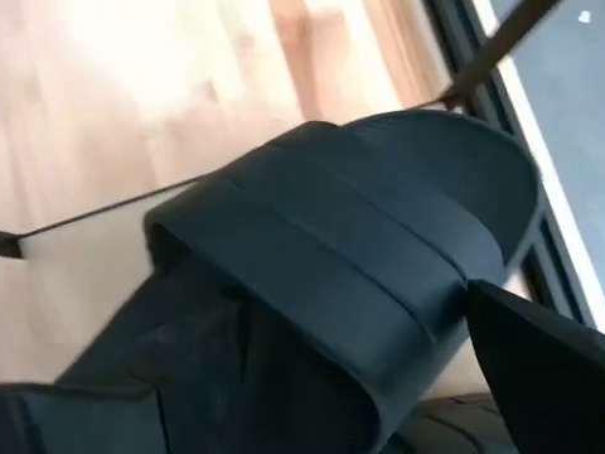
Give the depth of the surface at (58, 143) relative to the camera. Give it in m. That's 0.225 m.
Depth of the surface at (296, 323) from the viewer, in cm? Roughly 8.7 cm.
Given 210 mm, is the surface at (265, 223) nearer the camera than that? Yes.
